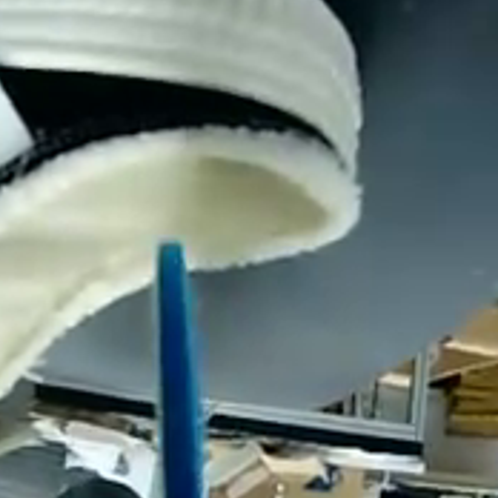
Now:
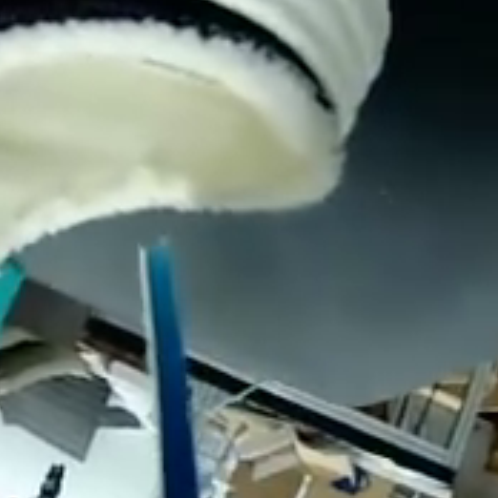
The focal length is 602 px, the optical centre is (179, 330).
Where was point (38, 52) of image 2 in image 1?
[112, 163]
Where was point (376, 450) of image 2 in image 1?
[343, 444]
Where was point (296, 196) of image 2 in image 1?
[318, 240]
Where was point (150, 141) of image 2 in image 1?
[168, 216]
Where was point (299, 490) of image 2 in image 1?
out of view
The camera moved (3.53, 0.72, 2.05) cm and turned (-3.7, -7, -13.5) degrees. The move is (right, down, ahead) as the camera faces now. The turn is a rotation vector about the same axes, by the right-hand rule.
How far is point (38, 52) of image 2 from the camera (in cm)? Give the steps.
In image 1: (112, 163)
Lens distortion: too large to triangulate
Depth ≈ 9.7 cm
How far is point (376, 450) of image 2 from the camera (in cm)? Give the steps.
In image 1: (343, 444)
Lens distortion: too large to triangulate
Depth ≈ 133.1 cm
